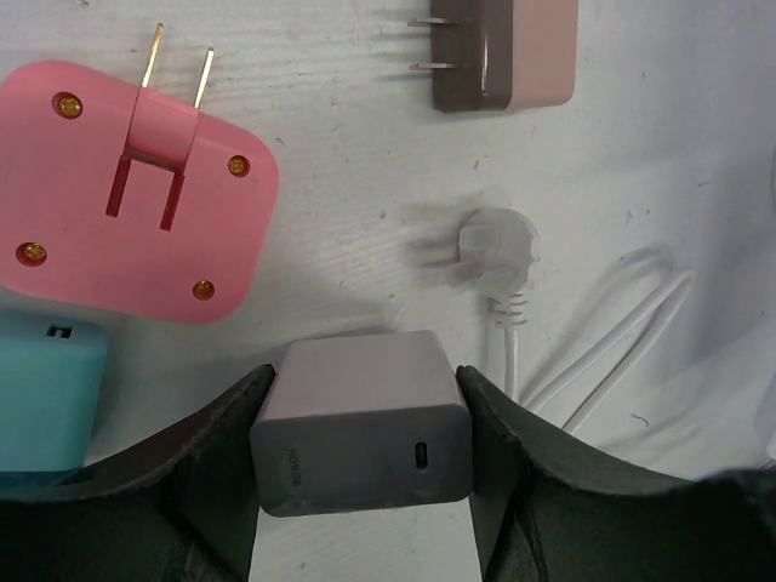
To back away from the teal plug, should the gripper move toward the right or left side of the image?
Right.

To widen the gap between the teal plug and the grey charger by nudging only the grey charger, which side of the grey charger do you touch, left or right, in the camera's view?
Left.

